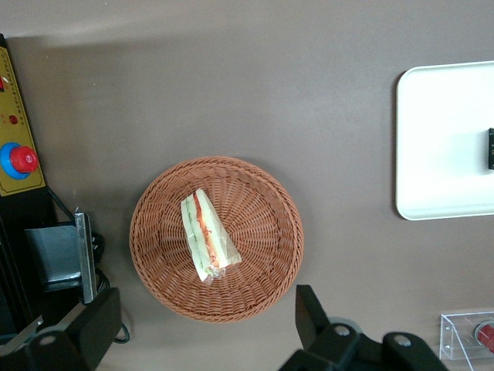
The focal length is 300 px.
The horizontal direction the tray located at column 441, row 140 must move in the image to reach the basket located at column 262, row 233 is left.
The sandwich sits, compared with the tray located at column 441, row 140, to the left in the photo.
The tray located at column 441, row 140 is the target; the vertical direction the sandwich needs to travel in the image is up.
